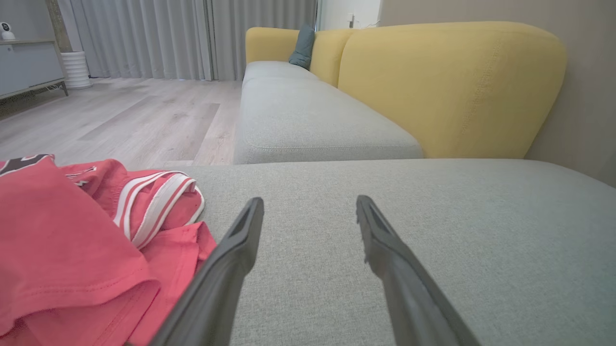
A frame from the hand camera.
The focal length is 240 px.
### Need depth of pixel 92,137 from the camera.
1398 mm

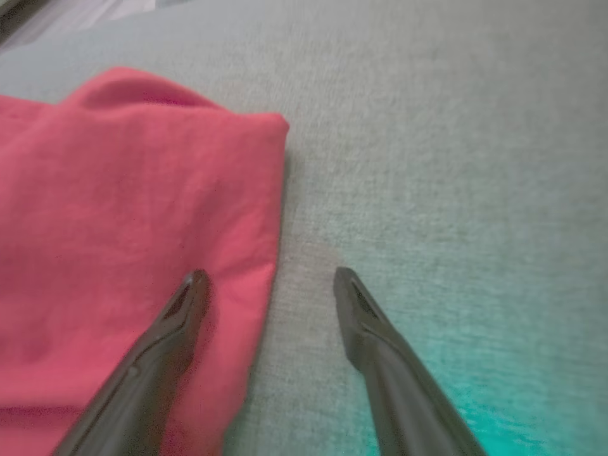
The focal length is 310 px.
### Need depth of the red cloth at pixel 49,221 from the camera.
88 mm

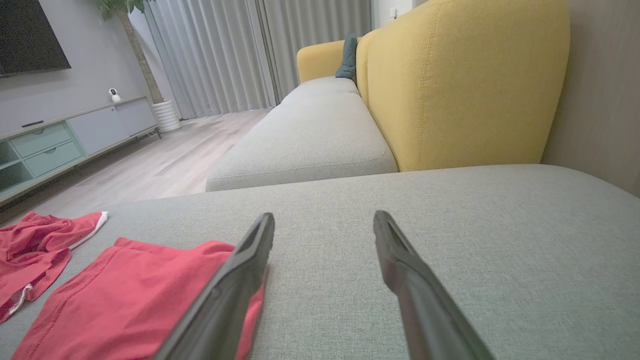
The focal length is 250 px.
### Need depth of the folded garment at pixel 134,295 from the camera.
234 mm

